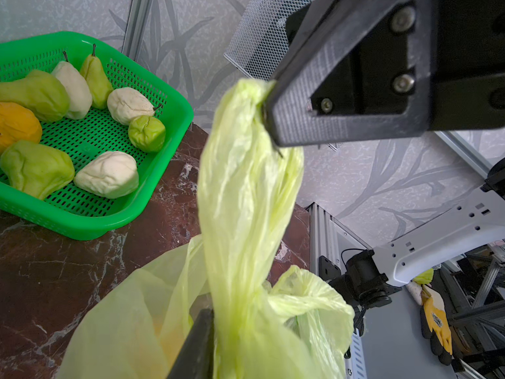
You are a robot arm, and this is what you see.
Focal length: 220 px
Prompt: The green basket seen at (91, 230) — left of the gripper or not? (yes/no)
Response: Yes

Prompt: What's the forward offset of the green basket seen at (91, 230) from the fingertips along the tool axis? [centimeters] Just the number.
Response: 13.2

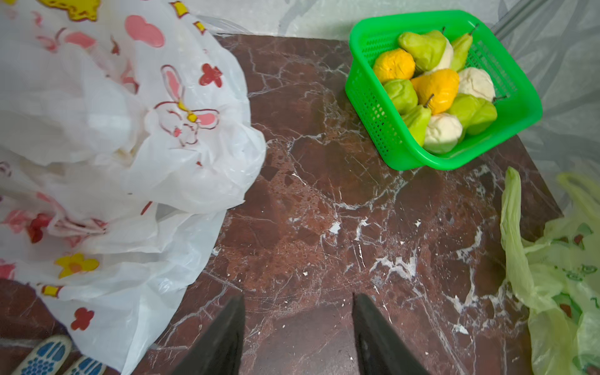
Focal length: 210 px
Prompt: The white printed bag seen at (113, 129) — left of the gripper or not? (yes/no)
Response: Yes

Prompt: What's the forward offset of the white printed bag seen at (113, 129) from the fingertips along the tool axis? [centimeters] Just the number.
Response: 8.7

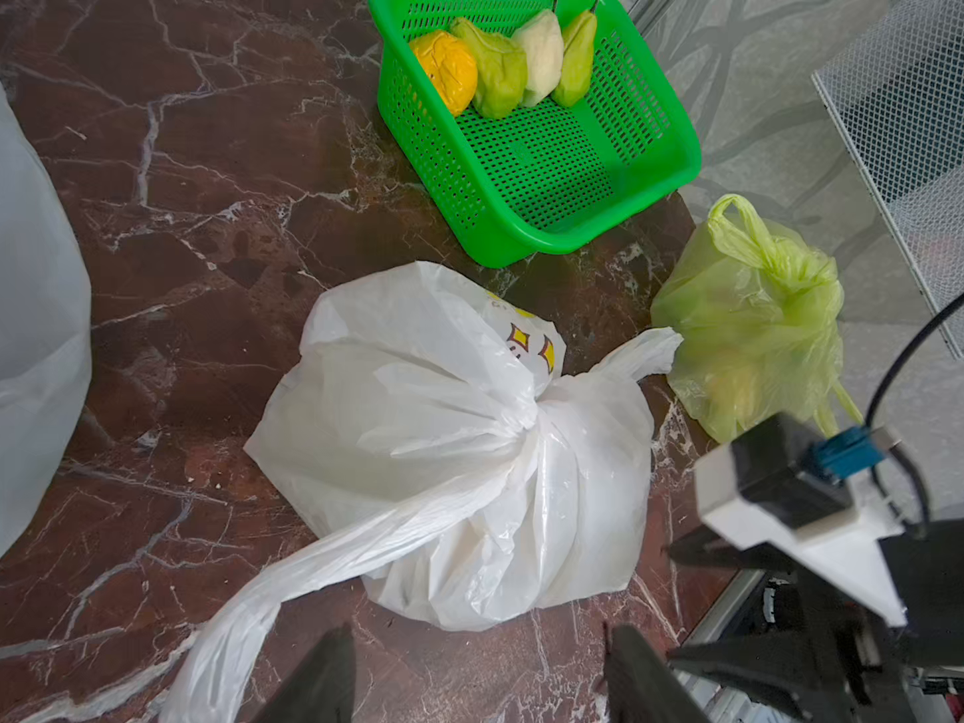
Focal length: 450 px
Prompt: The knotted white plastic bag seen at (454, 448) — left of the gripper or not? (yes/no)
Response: Yes

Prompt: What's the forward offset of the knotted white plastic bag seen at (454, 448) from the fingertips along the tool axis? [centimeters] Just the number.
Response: 12.3

